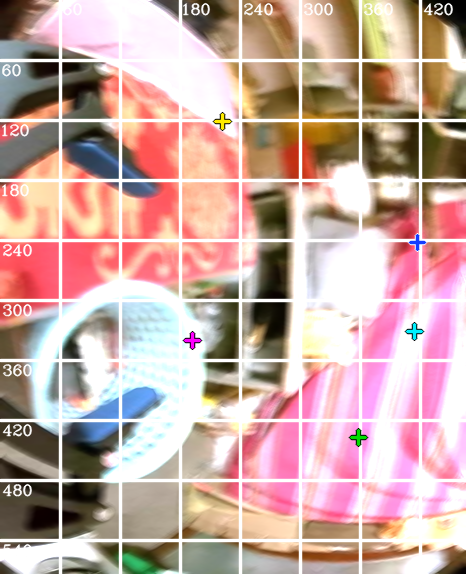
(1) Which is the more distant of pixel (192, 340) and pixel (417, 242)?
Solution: pixel (417, 242)
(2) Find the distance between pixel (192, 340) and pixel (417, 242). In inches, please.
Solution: 46.8
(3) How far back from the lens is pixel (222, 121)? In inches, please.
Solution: 17.8
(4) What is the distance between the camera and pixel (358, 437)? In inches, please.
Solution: 32.4
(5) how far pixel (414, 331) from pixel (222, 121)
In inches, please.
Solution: 43.6
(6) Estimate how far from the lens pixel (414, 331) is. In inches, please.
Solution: 31.9
